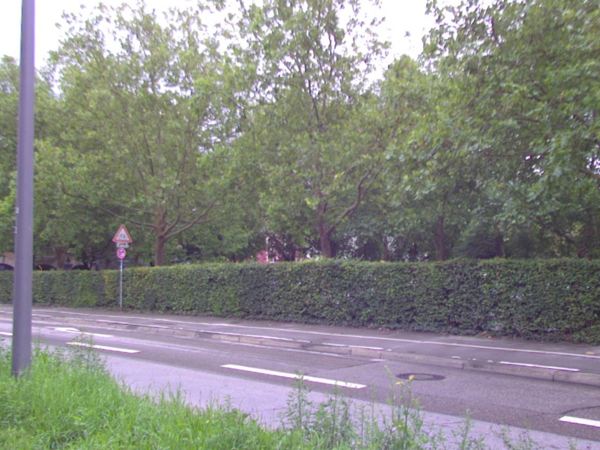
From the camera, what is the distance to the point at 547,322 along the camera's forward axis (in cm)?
1243

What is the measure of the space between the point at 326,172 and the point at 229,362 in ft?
32.3

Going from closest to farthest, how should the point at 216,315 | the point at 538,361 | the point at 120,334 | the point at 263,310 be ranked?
the point at 538,361 < the point at 120,334 < the point at 263,310 < the point at 216,315

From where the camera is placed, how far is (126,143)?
27338 mm

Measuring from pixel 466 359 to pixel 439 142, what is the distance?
631cm

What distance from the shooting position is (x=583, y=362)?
9756 millimetres

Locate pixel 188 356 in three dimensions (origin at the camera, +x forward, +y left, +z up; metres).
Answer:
(11.68, 2.25, -2.62)

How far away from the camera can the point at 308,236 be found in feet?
87.8

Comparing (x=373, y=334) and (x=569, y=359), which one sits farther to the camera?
(x=373, y=334)

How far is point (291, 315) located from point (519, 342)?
25.4 feet

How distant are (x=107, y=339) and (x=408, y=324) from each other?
26.7ft

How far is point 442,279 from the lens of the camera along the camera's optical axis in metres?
14.3

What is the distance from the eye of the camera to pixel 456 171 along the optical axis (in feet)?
52.3

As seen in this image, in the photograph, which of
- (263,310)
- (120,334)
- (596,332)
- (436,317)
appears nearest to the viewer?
(596,332)

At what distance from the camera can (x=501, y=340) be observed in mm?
12955

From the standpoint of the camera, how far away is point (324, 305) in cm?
1714

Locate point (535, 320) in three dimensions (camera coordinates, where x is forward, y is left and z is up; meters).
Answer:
(12.61, -5.34, -2.10)

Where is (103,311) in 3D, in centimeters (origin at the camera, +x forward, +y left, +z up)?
(2658, 892, -385)

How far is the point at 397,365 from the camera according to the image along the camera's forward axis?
1056 centimetres

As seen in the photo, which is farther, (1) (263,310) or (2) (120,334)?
(1) (263,310)

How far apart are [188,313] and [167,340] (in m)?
6.82

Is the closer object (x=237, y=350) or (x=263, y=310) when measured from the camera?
(x=237, y=350)

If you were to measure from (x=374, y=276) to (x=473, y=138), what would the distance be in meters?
5.14
